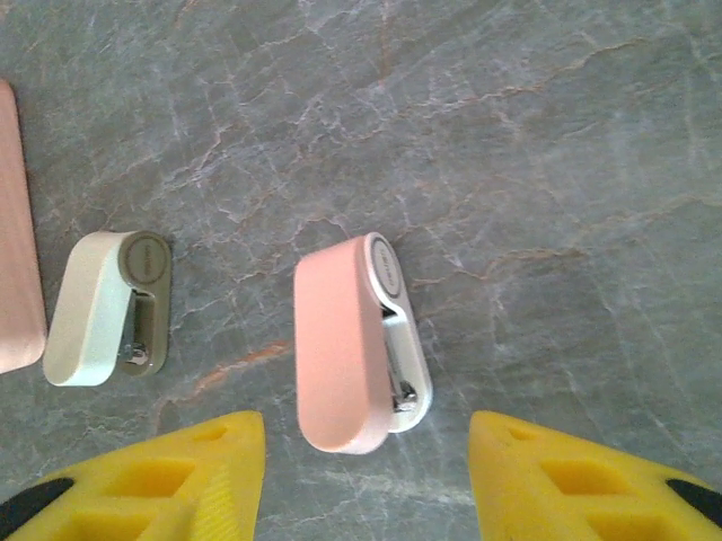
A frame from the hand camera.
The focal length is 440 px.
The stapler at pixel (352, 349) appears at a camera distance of 11.8 centimetres.
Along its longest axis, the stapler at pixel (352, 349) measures 6.0 centimetres.
